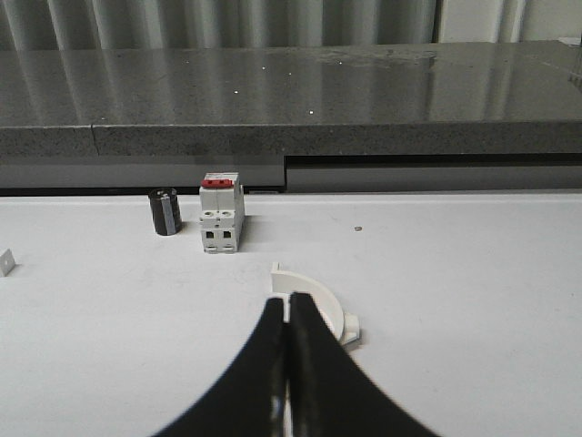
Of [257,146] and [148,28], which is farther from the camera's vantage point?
[148,28]

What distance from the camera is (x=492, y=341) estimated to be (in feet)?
1.145

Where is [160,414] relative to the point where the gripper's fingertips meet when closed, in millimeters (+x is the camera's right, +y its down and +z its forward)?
(-88, 105, 184)

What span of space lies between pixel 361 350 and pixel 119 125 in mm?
385

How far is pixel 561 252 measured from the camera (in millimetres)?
452

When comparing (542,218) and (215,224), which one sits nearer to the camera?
(215,224)

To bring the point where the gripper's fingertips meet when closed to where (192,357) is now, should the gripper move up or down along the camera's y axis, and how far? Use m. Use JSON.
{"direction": "down", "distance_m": 0.082}

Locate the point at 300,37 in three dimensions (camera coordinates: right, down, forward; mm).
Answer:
(30, -403, 1067)

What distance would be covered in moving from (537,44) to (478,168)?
630 millimetres

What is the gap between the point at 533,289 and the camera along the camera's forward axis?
403mm

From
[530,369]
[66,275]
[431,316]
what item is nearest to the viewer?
[530,369]

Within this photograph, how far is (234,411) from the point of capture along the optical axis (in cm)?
6.7

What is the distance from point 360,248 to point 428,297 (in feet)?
0.303

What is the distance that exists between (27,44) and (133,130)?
784 millimetres

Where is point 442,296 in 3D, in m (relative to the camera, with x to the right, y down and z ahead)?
(0.137, 0.078, 0.398)

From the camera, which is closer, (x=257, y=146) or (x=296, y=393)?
(x=296, y=393)

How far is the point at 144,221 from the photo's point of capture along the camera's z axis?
0.527 meters

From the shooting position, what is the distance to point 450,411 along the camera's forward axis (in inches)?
11.63

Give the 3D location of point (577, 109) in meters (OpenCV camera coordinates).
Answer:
(0.352, -0.119, 0.548)

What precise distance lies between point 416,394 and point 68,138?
18.71 inches

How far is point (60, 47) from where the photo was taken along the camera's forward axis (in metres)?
1.095

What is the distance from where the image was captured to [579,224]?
0.498 m

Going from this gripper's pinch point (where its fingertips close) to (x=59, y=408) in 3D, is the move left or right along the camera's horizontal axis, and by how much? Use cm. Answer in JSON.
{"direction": "left", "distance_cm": 15.9}

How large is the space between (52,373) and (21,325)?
0.072 m

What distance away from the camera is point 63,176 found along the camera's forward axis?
589mm

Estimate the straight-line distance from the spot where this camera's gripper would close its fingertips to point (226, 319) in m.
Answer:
0.277

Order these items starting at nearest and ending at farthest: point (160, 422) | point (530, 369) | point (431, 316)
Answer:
point (160, 422), point (530, 369), point (431, 316)
